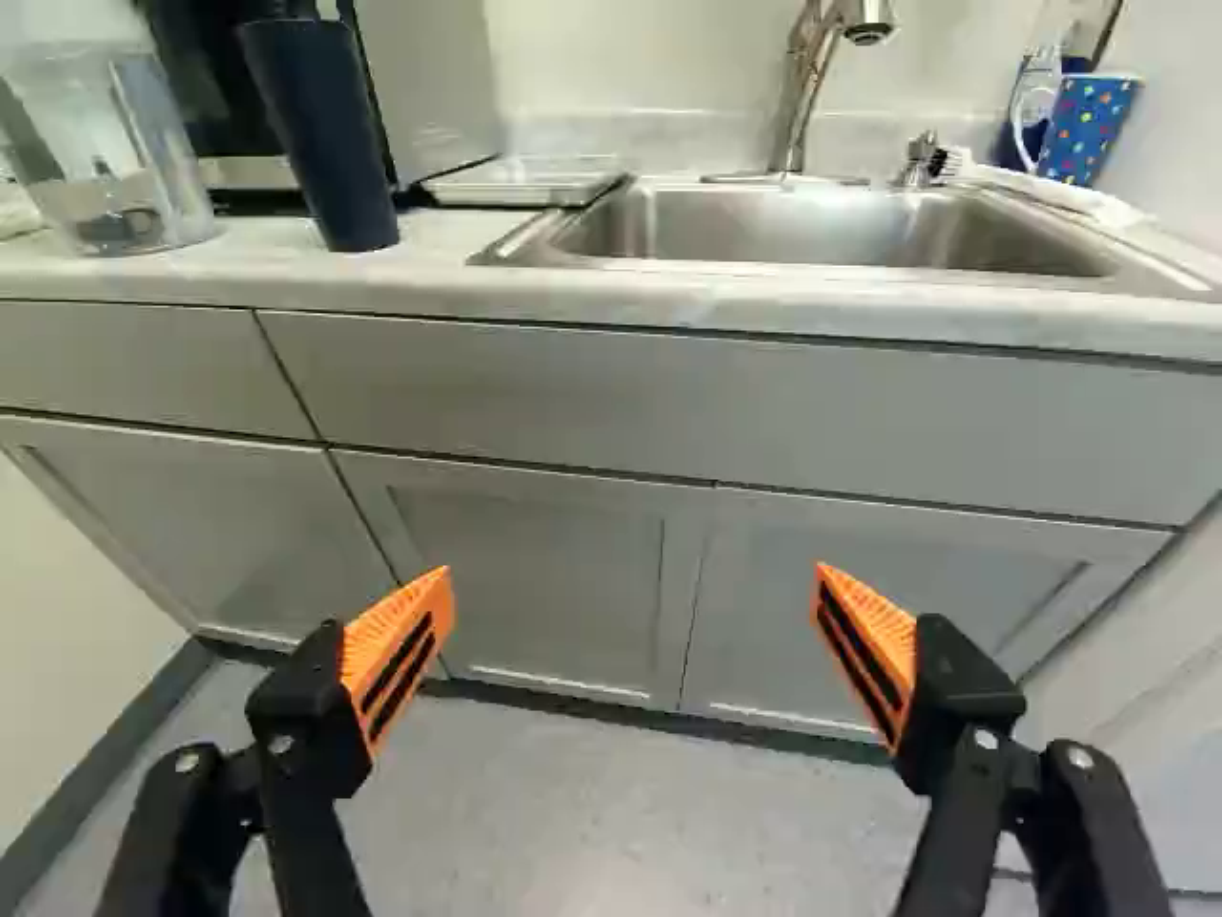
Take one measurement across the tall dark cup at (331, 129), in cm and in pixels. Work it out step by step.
True span ~ 7.7 cm
Endpoints: (283, 147), (370, 115)
Apparent span = sqrt((370 - 283)**2 + (147 - 115)**2) = 93 px
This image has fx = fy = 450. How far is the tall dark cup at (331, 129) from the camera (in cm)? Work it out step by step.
Depth = focal length * true span / apparent span = 450 * 7.7 / 93 = 37.3 cm
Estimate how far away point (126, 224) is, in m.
0.421
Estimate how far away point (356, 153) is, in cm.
38.8
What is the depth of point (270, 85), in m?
0.342
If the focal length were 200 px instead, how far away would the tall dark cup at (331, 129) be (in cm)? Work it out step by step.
Depth = focal length * true span / apparent span = 200 * 7.7 / 93 = 16.6 cm
